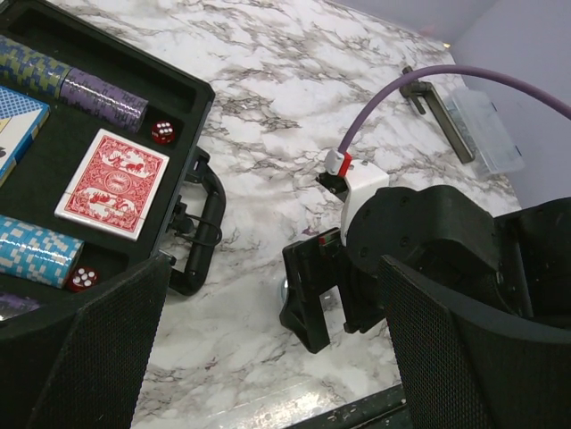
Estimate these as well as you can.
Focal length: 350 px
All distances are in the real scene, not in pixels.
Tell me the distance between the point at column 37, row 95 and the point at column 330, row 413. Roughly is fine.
~43 cm
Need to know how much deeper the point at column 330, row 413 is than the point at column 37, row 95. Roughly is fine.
~8 cm
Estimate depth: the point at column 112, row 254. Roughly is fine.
~29 cm
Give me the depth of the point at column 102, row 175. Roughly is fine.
~30 cm
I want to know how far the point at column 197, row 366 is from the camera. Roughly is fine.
~34 cm
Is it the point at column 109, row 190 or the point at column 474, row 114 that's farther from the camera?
the point at column 474, row 114
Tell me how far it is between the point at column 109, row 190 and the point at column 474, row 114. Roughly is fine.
~74 cm
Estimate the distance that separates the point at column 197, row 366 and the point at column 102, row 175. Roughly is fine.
~20 cm
